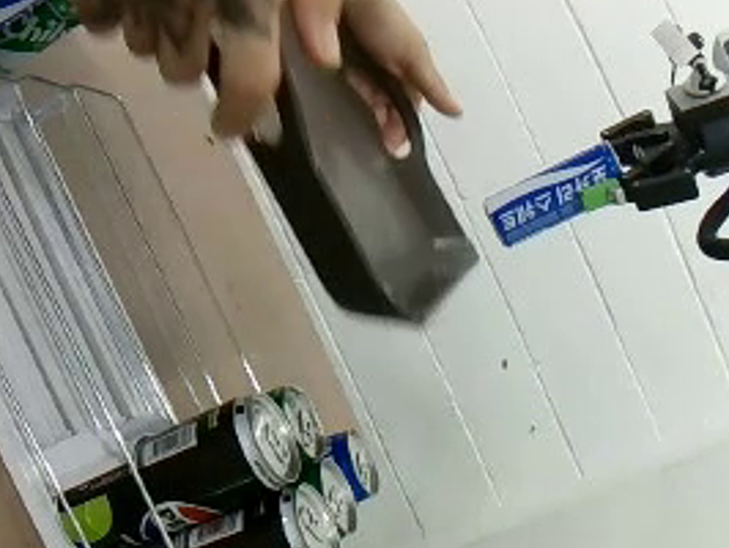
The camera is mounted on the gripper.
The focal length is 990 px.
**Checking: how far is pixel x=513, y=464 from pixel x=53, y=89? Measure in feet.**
about 5.2ft

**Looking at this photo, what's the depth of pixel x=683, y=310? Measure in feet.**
about 6.7ft

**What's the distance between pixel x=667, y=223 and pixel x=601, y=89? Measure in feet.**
about 1.0ft

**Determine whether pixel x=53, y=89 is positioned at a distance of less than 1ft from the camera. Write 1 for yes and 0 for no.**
0

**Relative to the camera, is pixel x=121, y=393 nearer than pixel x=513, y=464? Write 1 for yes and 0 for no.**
1

